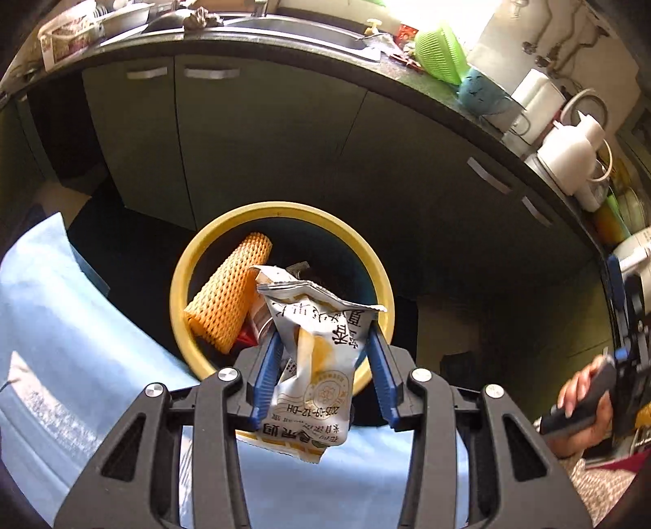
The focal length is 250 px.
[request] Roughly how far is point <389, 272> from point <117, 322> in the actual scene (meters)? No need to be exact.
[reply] The vector from point <389, 272> to point <117, 322> has a length of 0.74m.
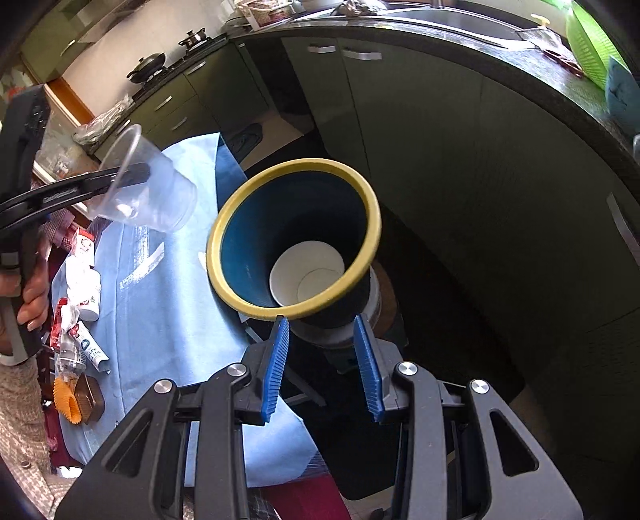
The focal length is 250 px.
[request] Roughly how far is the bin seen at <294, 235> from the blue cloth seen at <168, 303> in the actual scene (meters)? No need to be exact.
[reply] The vector from the bin seen at <294, 235> to the blue cloth seen at <168, 303> has a length of 0.26m.
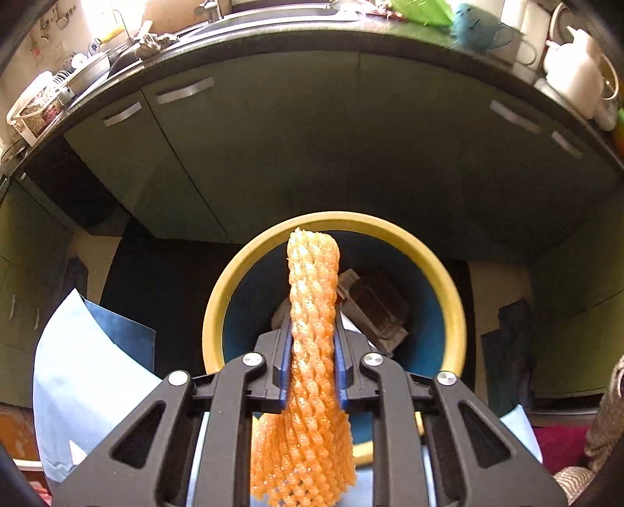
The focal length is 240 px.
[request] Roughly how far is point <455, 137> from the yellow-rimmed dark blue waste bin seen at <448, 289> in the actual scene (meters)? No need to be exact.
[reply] The vector from point <455, 137> to the yellow-rimmed dark blue waste bin seen at <448, 289> has a length of 0.33m.
